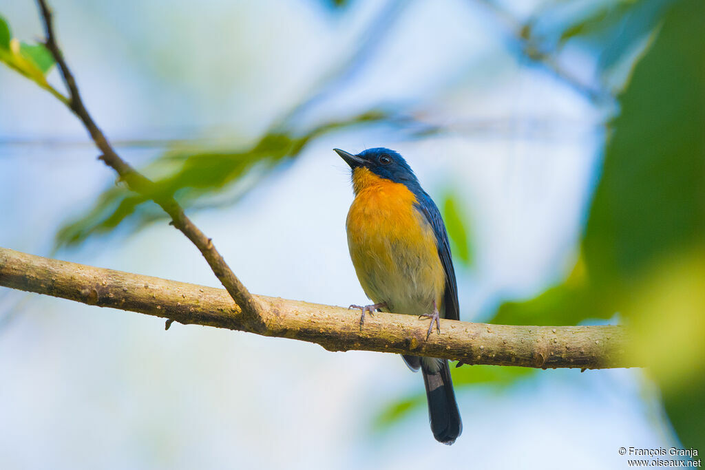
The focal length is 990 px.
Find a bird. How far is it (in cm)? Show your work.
Pixel: (403, 263)
Edge pixels: (372, 149), (454, 441)
Size in the image = sqrt((454 - 372)^2 + (441 - 149)^2) = 303 px
Actual size ≈ 12.8 cm
Distance from the camera = focal length * actual size / size in the image = 990 * 12.8 / 303 = 41.8 cm
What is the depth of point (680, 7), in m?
0.180
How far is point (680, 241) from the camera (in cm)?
17.5
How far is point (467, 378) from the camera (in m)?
0.275
